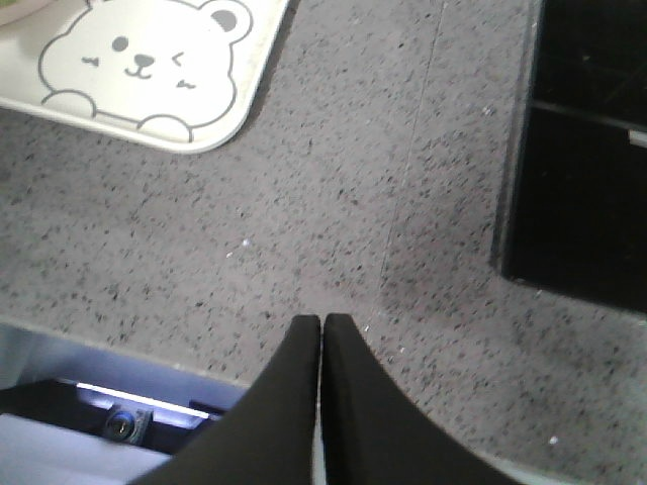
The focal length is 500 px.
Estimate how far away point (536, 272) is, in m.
0.235
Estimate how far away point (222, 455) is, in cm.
6.3
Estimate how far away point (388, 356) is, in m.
0.224
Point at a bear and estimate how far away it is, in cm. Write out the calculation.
Pixel: (145, 63)
Endpoints: (58, 35), (231, 75)
Size in the image = √((231 − 58)² + (75 − 35)²) = 178 px
True size ≈ 10.2 cm
Depth = focal length × true size ÷ size in the image = 500 × 10.2 ÷ 178 = 28.7 cm
